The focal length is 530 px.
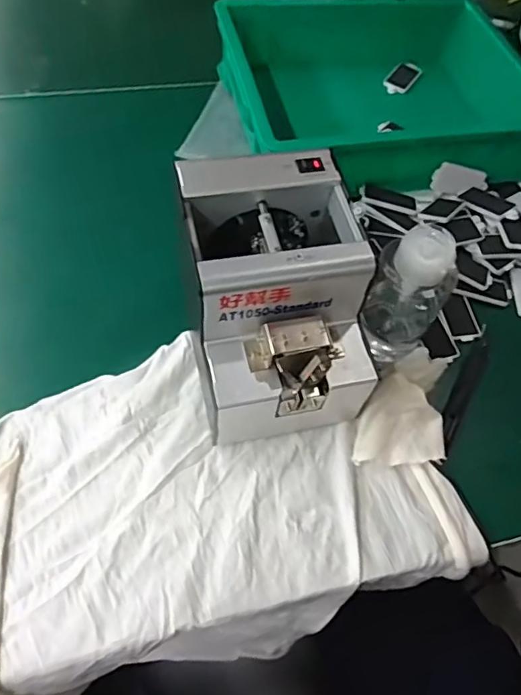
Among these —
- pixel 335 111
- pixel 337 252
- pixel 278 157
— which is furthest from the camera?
pixel 335 111

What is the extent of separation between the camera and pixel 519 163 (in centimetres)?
60.2

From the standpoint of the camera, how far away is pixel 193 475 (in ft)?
1.411

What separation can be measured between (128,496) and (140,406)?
7.4 cm

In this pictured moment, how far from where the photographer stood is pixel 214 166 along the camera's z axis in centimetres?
40.0

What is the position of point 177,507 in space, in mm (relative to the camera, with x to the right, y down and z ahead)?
(-64, 124, 416)

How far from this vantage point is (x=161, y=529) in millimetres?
406

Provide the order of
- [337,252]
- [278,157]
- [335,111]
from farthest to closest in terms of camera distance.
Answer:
1. [335,111]
2. [278,157]
3. [337,252]

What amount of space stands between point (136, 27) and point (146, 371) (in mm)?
543

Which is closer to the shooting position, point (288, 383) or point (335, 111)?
point (288, 383)

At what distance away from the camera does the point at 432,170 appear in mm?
574

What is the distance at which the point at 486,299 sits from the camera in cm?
53.1

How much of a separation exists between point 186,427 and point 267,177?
209mm

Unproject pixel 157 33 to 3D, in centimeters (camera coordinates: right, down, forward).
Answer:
(-14.0, -42.6, 72.4)

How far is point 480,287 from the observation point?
0.530 metres

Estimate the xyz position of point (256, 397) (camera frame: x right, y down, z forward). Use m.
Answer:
(-0.003, 0.035, 0.380)

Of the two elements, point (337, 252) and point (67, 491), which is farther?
point (67, 491)

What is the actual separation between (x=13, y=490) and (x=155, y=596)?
0.134 m

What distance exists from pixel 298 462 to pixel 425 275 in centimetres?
18.0

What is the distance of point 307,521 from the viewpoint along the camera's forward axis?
16.37 inches

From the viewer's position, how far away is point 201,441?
441 millimetres

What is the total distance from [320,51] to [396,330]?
1.348ft

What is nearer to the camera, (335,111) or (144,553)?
(144,553)
